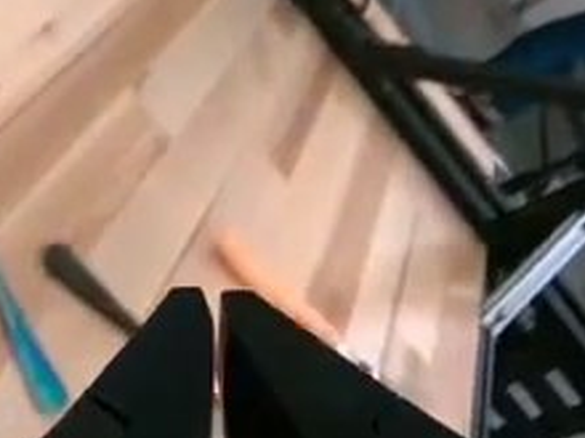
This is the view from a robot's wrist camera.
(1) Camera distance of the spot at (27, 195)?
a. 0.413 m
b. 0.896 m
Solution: a.
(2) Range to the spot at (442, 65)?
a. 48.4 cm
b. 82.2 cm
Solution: b.
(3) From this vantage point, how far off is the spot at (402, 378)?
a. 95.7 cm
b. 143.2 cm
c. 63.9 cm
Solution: c.
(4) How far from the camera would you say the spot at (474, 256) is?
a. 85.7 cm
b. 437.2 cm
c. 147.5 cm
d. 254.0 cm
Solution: a.
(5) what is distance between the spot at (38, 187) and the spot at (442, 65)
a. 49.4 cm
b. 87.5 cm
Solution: a.
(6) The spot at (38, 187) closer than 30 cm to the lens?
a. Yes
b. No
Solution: b.
